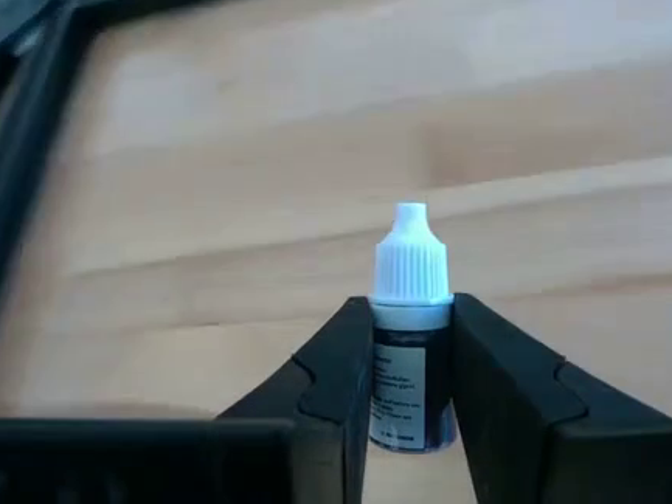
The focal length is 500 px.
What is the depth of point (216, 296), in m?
0.193
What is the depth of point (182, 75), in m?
0.261
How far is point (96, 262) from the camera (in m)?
0.215
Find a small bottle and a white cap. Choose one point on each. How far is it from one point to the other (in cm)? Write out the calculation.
Small bottle: at (413, 427), depth ≈ 9.3 cm
White cap: at (410, 265), depth ≈ 9.6 cm
Offset in the image plane ≈ 3.0 cm
Depth offset = 9.6 - 9.3 = 0.3 cm
Straight-line distance = √(offset in the image plane² + depth offset²) = √(3.0² + 0.3²) = 3.0 cm
